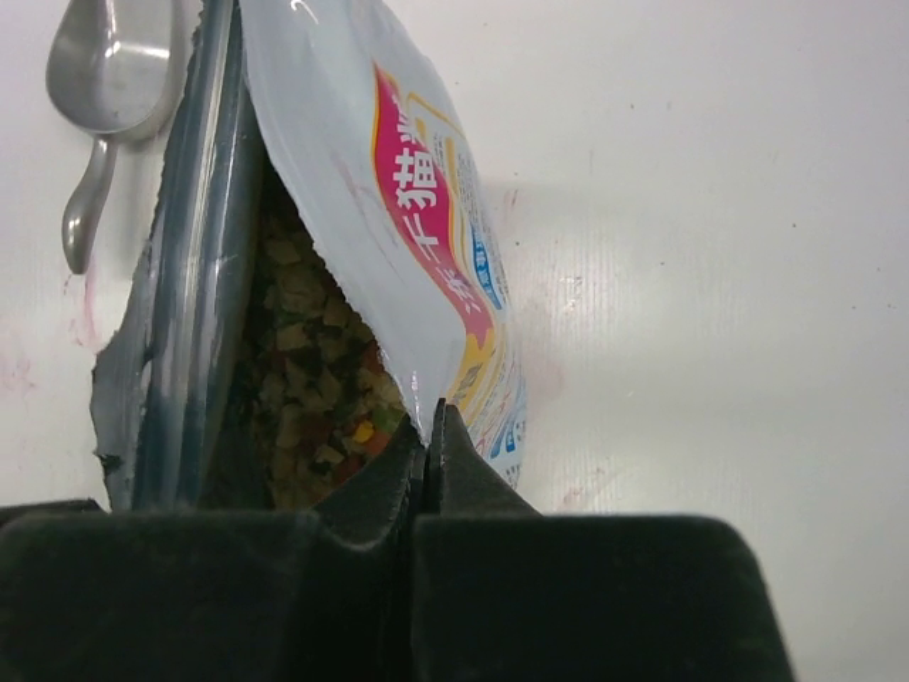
> Along the tool's pointing axis, how far past the tip is the scoop (m)? Number only.
0.346
> Could you tell me how far to the left or right the scoop is from the fingers (m)?
0.251 to the left
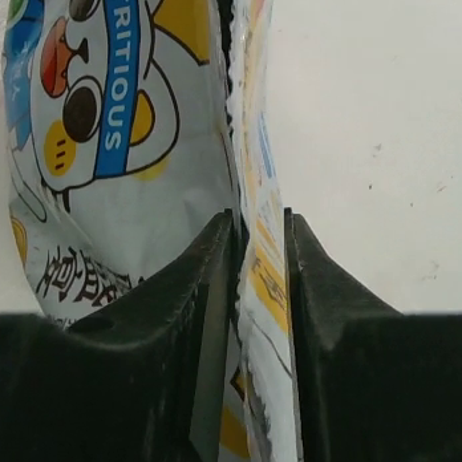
> Along the tool's pointing axis, how far past the tip is the pet food pouch at (128, 154) (m)? Number only.
0.049
> Could you tell me how far to the left or right the pet food pouch at (128, 154) is from the fingers (m)?
0.052 to the left
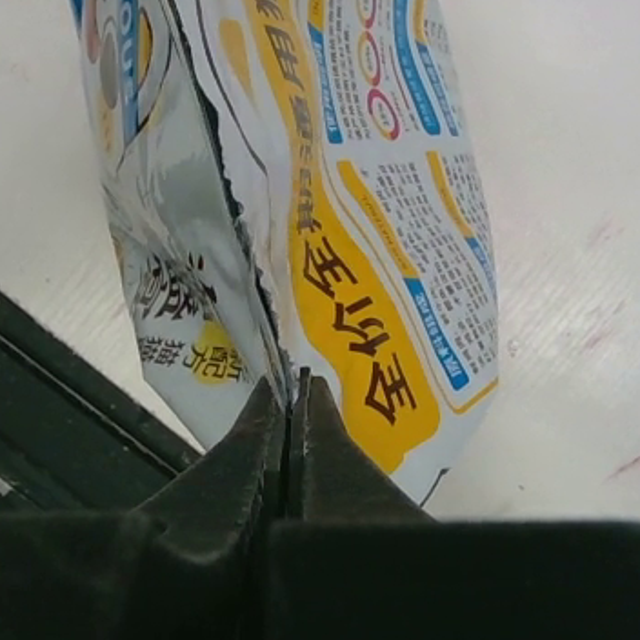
> Along the tool's pointing axis, how far past the tip is the pet food pouch (m)? Number only.
0.061
